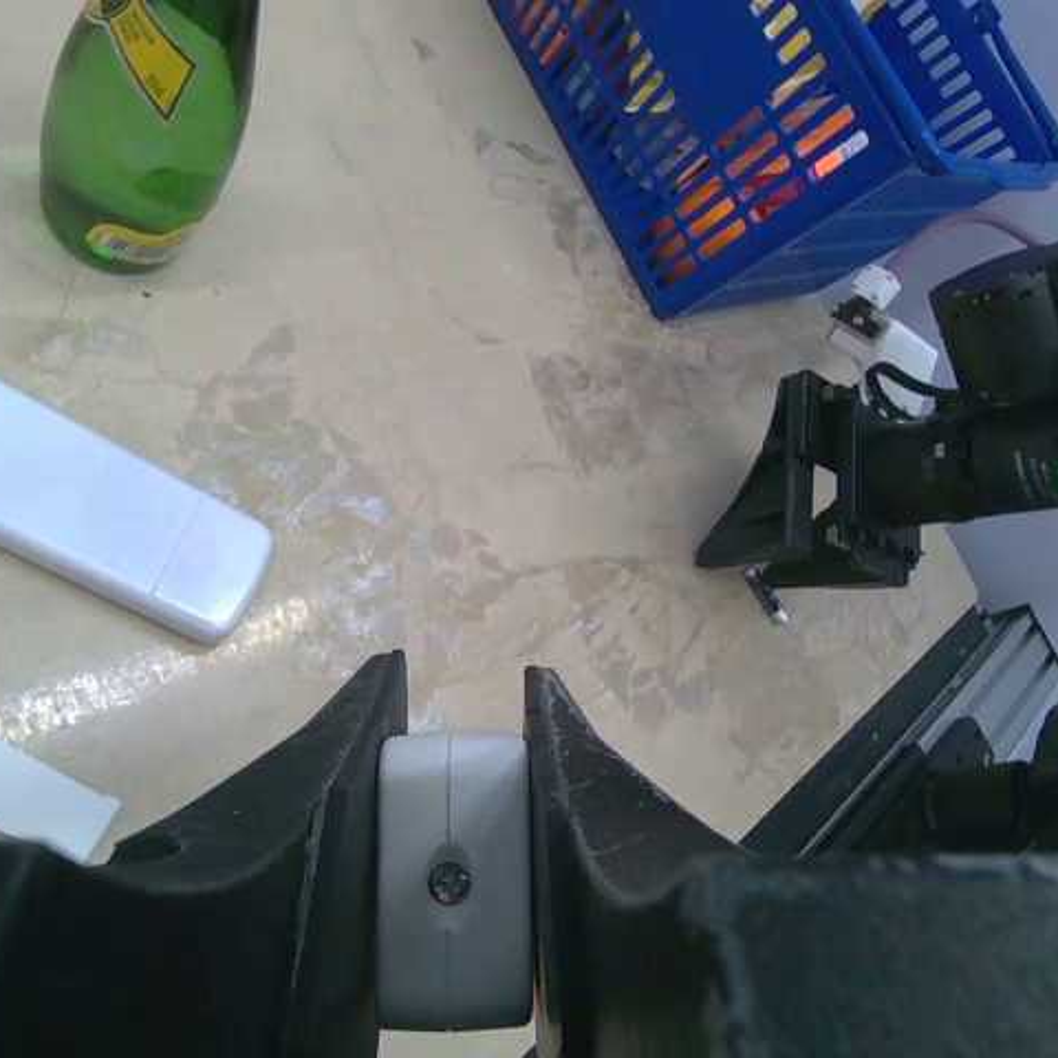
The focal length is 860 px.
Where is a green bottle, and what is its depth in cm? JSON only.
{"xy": [153, 82], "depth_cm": 29.0}
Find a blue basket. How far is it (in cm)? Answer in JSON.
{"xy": [759, 144], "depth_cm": 50.6}
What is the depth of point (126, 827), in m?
0.298
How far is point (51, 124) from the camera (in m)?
0.320
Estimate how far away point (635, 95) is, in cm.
55.5
